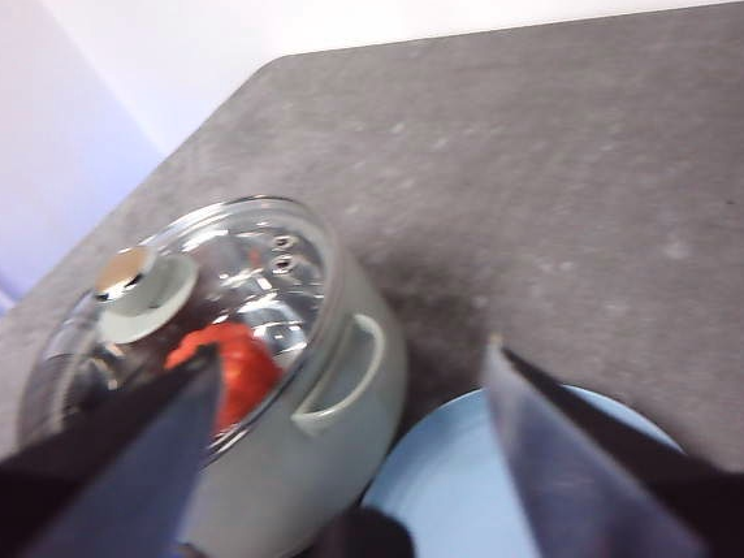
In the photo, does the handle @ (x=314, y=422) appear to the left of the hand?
yes
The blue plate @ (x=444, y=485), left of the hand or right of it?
right
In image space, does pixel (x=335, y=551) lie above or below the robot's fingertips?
below
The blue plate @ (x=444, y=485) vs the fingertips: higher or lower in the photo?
lower
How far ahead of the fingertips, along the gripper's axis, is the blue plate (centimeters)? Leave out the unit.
18.1
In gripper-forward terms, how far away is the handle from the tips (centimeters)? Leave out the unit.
14.3
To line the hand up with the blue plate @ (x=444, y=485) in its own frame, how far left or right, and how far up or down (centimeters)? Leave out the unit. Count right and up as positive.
[5.8, -20.9]
